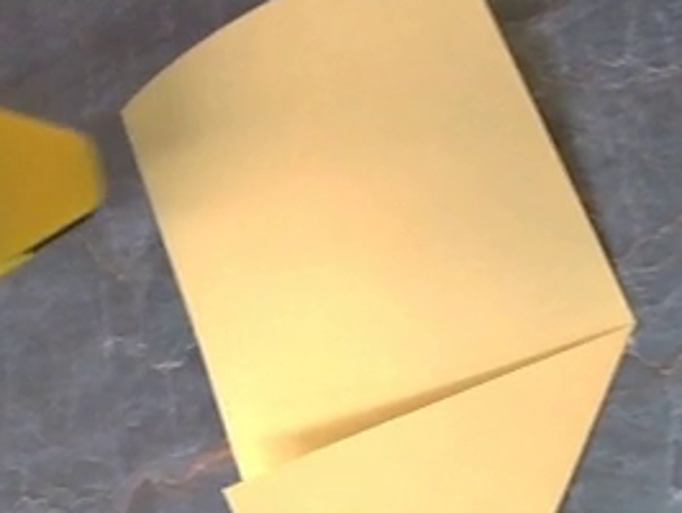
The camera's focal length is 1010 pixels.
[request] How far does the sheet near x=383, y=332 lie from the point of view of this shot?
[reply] 23.6cm
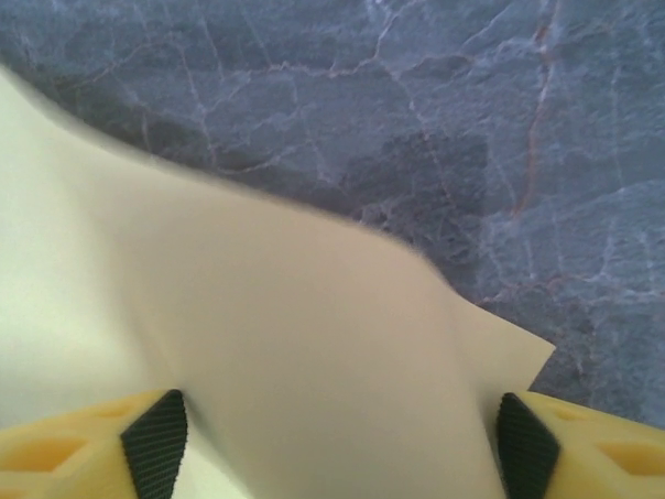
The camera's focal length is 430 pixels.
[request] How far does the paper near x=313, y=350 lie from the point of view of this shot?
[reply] 9.7cm
